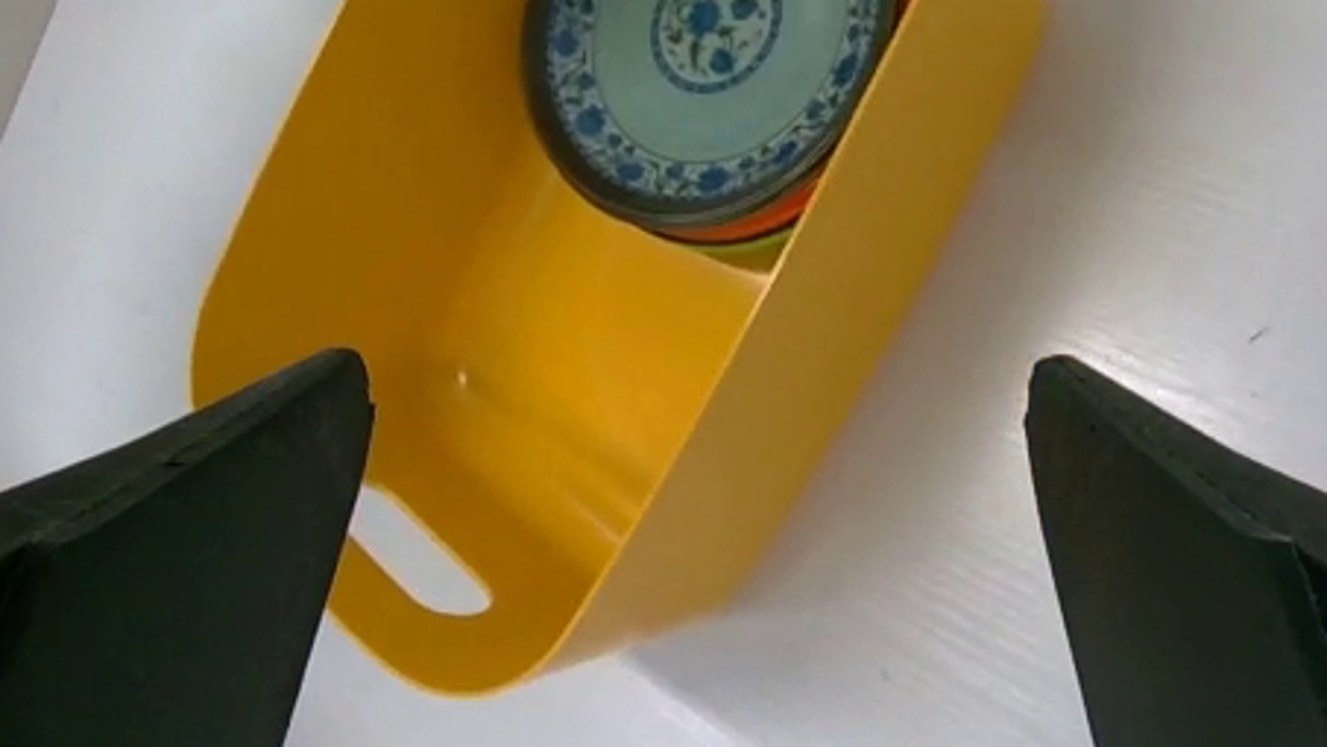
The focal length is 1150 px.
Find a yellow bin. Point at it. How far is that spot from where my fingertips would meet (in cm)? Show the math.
Where the fingertips would meet: at (692, 377), depth ≈ 14.9 cm
Yellow bin: at (610, 405), depth ≈ 45.1 cm
Forward = object depth - fingertip depth = 45.1 - 14.9 = 30.2 cm
Right of the fingertips ≈ -4.4 cm
Down from the fingertips ≈ 5.0 cm
Straight-line distance = √(forward² + right² + down²) = √(30.2² + (-4.4)² + 5.0²) = 30.9 cm
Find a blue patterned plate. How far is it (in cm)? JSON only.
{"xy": [716, 1], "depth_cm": 41.7}
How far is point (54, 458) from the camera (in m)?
0.638
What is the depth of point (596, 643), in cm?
32.6
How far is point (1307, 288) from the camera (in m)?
0.337
